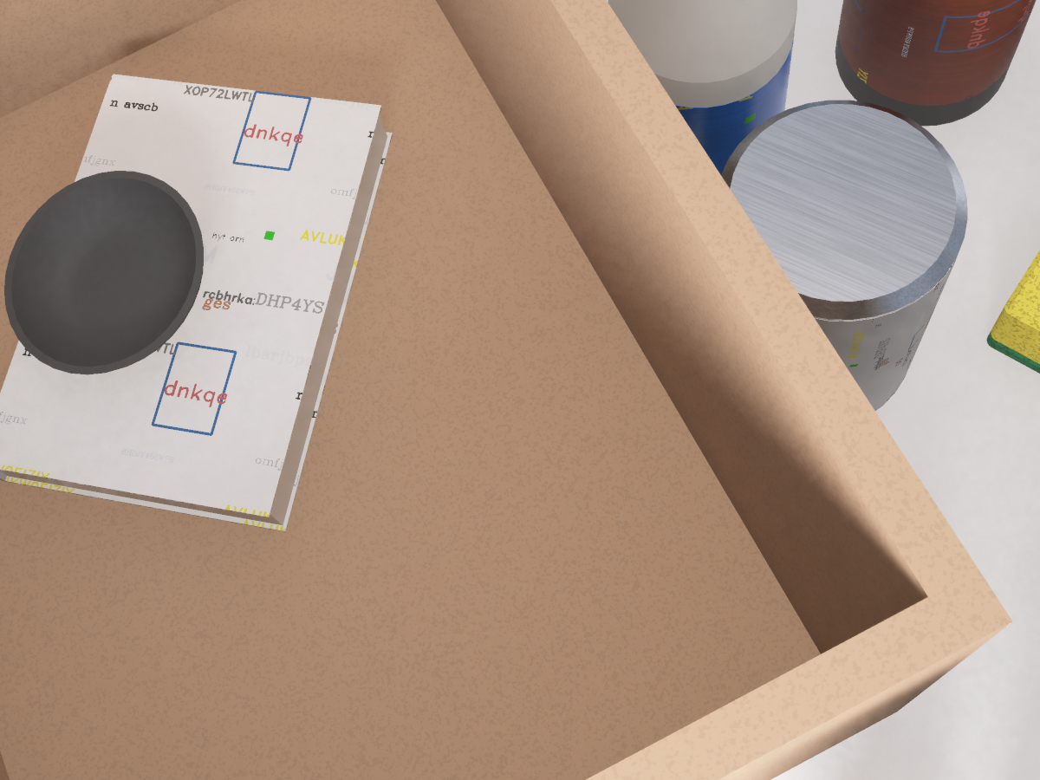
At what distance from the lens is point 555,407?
49.2cm

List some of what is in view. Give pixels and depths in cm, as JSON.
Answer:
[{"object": "can", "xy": [856, 225], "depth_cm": 38.7}, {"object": "book", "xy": [246, 318], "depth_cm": 49.6}]

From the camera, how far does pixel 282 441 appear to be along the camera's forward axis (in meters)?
0.477

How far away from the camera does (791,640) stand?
0.452m

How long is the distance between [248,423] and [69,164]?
0.524 feet

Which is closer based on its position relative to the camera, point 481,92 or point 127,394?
point 127,394

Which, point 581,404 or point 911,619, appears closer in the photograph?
point 911,619

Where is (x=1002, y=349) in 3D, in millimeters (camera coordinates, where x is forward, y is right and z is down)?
(478, 176, -15)

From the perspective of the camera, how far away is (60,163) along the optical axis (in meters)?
0.557

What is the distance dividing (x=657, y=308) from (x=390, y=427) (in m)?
0.125

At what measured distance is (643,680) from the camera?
454 mm

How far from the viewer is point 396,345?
1.669 feet

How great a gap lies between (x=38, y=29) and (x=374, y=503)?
0.242m

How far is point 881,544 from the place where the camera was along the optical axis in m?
0.304

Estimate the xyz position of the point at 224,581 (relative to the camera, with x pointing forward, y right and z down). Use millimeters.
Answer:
(484, -109, 71)

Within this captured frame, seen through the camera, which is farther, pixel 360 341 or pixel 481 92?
pixel 481 92

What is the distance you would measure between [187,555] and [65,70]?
22.3cm

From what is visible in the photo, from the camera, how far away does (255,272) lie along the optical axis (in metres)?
0.503
